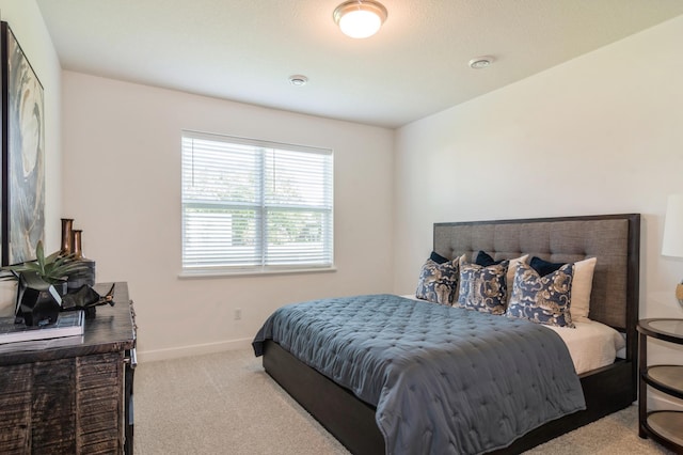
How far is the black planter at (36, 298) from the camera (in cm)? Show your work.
Edges: (30, 271), (30, 326)
Actual size ≈ 17.4 cm
Size in pixels = 326 - 271 = 55 px
Focal length ≈ 380 px
Distance from the camera = focal length × actual size / size in pixels = 380 × 17.4 / 55 = 120.2 cm
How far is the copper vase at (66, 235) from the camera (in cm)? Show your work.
Edges: (67, 218), (64, 252)
Actual size ≈ 22.7 cm
Size in pixels = √((67 - 64)² + (252 - 218)²) = 34 px
Distance from the camera = focal length × actual size / size in pixels = 380 × 22.7 / 34 = 253.7 cm
